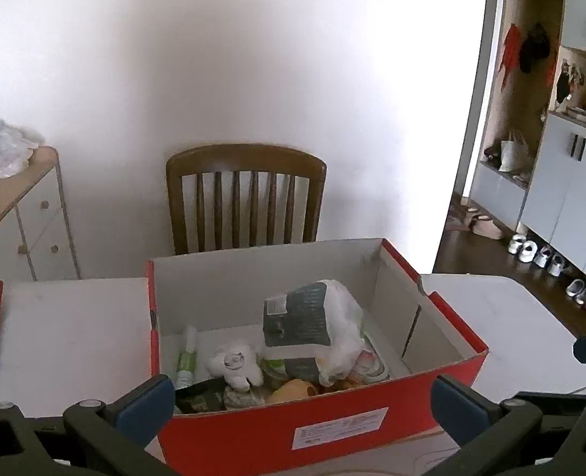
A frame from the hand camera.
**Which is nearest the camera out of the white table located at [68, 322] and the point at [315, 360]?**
I'd say the point at [315, 360].

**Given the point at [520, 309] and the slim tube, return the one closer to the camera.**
It looks like the slim tube is nearer.

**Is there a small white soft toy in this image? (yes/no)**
yes

